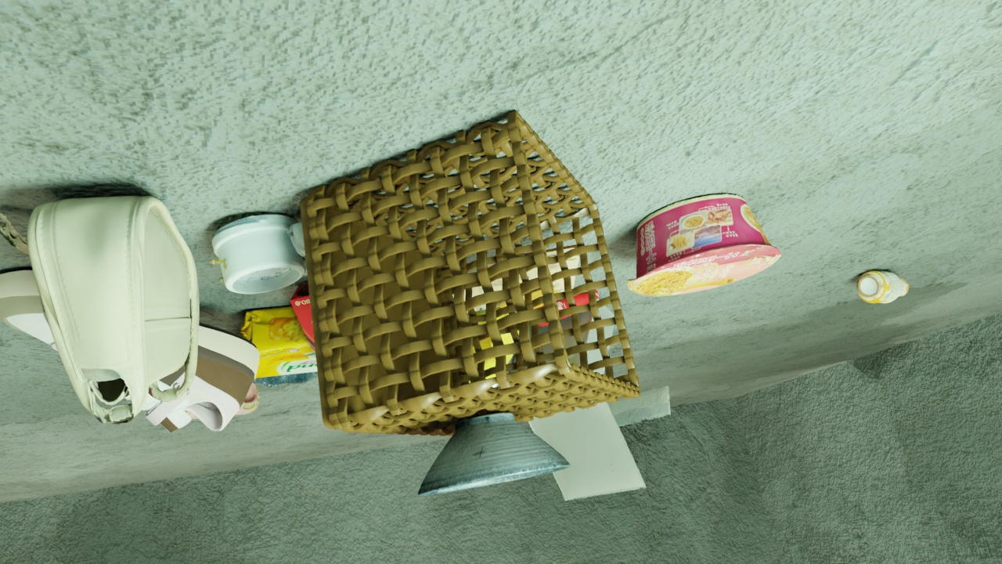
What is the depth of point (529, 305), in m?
1.002
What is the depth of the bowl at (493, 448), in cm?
64.5
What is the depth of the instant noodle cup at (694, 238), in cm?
88.7
